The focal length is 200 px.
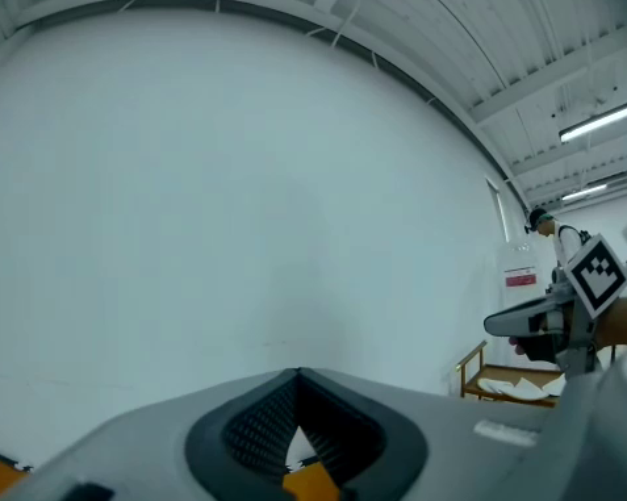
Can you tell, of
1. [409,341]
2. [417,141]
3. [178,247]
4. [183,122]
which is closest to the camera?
[178,247]

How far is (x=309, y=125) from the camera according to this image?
68.9 centimetres

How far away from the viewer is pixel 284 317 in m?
0.479

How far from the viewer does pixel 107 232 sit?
0.319m

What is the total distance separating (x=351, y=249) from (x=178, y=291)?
0.504 meters

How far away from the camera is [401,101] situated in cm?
119.1

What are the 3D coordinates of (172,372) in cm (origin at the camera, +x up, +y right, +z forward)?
(-26.7, -30.7, 32.1)

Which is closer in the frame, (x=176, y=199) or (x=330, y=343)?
(x=176, y=199)

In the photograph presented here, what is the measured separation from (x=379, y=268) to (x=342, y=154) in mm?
443

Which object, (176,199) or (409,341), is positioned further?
(409,341)

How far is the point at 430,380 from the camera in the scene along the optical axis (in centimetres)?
69.7

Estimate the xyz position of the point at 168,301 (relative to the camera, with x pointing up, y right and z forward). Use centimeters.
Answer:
(-10.9, -31.9, 35.9)

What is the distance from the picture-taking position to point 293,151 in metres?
0.621

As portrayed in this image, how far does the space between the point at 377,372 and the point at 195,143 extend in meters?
0.900

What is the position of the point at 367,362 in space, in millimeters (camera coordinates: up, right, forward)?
(-350, 178, 565)

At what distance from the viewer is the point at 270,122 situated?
0.609 metres

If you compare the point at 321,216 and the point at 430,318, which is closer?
the point at 321,216

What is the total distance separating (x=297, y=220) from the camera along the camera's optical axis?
56.4cm

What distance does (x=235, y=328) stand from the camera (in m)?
0.416

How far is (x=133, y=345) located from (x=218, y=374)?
0.207 metres

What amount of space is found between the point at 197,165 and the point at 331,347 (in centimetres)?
62.8

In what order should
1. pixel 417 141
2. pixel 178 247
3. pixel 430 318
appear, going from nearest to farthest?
pixel 178 247 → pixel 430 318 → pixel 417 141

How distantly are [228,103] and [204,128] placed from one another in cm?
14.7
